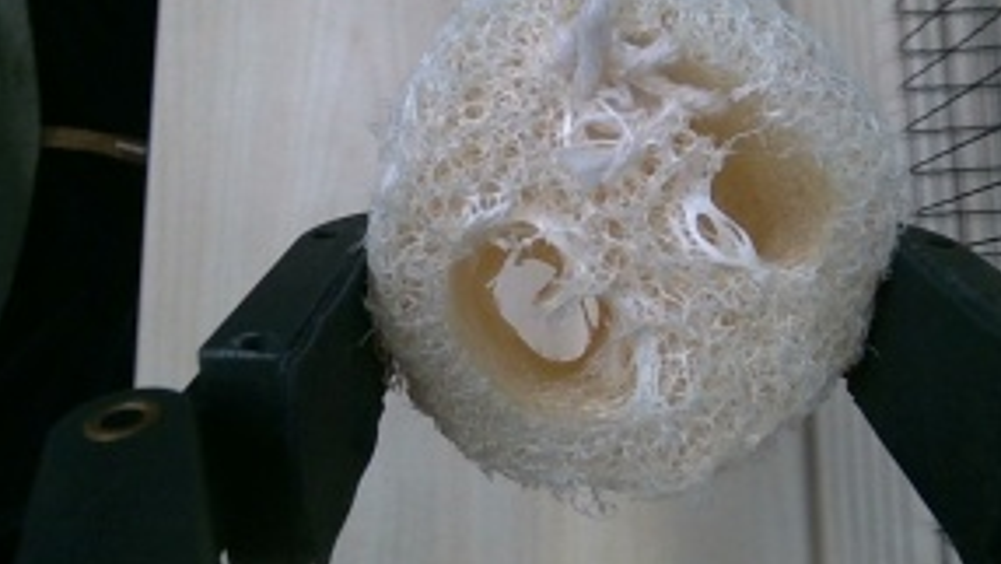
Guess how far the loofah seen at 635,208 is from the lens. 0.070 m
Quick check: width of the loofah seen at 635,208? 0.050 m
